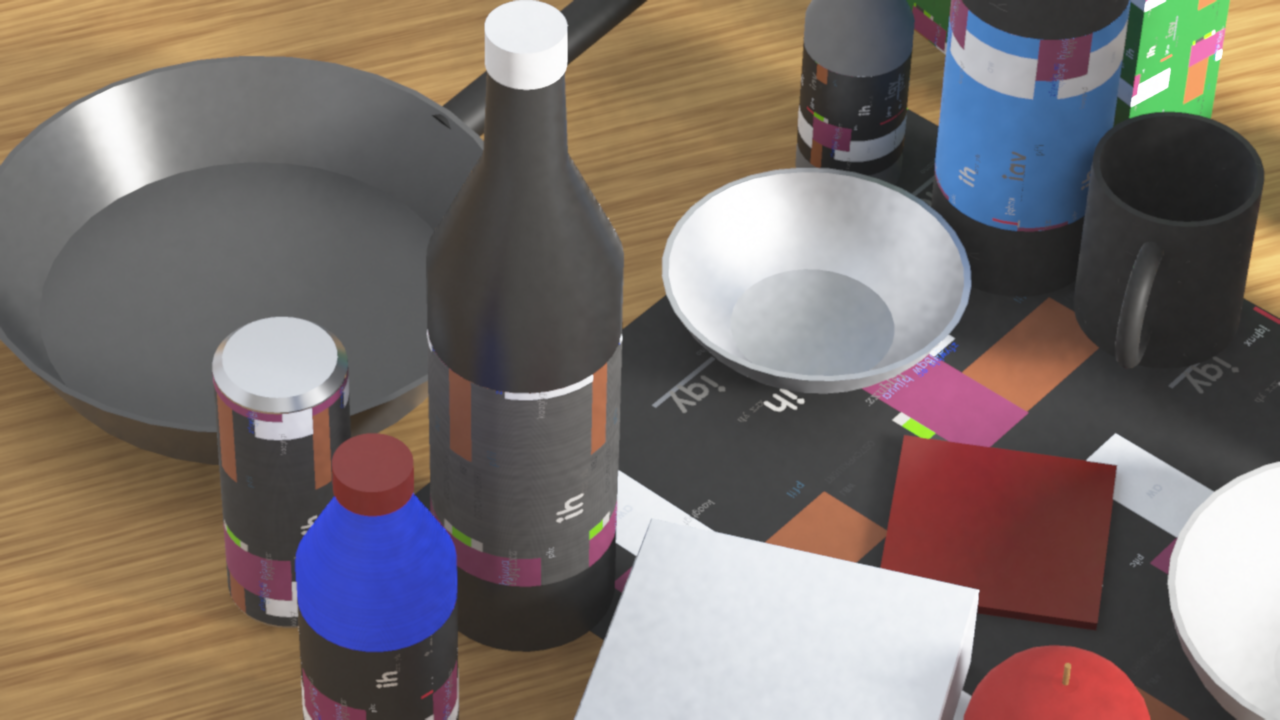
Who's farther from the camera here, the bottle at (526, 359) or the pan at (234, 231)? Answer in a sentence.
Between the bottle at (526, 359) and the pan at (234, 231), the greater distance from the camera belongs to the pan.
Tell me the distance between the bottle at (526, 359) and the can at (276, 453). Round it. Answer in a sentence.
The straight-line distance between the bottle at (526, 359) and the can at (276, 453) is 0.1 m.
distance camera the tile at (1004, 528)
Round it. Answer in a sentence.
The camera sees the tile at (1004, 528) at a depth of 1.7 m.
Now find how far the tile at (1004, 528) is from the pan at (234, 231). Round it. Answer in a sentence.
The tile at (1004, 528) lies at a distance from the pan at (234, 231) of about 0.4 m.
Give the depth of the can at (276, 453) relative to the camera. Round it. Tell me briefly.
The depth at the can at (276, 453) is 1.6 m.
